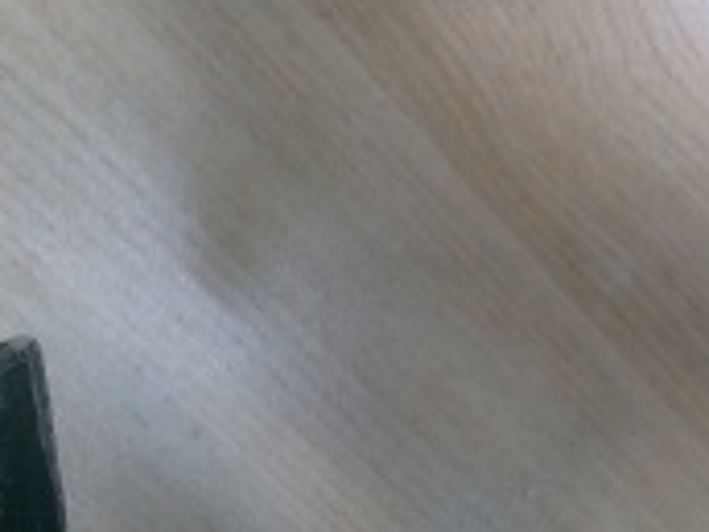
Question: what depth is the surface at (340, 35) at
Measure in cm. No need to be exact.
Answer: 11 centimeters or so.

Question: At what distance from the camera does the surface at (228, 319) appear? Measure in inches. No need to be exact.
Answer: Depth: 5 inches.

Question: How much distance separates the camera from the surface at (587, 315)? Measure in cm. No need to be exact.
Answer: 12 centimeters from the camera.

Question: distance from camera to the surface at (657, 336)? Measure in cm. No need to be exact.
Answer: Close to 12 centimeters.

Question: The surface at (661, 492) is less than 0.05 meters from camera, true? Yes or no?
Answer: No

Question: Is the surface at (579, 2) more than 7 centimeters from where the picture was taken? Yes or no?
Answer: Yes

